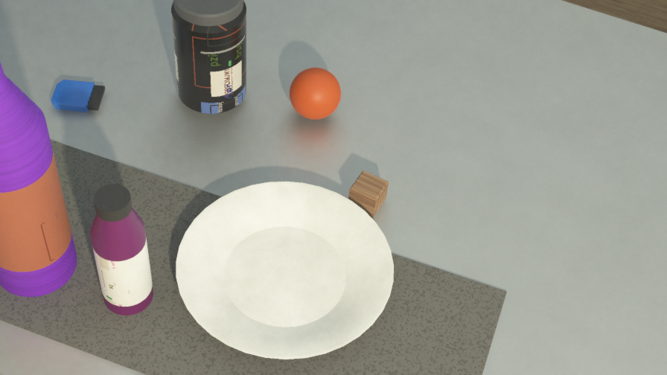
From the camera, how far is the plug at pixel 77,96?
Close to 104.1 centimetres.
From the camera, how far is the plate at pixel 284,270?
Close to 91.4 centimetres.
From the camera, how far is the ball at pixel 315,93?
Close to 101.5 centimetres.
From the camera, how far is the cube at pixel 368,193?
Close to 95.4 centimetres.
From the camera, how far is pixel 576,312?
Close to 91.3 centimetres.
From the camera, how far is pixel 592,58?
Close to 115.7 centimetres.
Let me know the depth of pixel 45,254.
I'd say 84.3 centimetres.
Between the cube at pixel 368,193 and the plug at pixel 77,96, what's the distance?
The distance is about 34.4 centimetres.
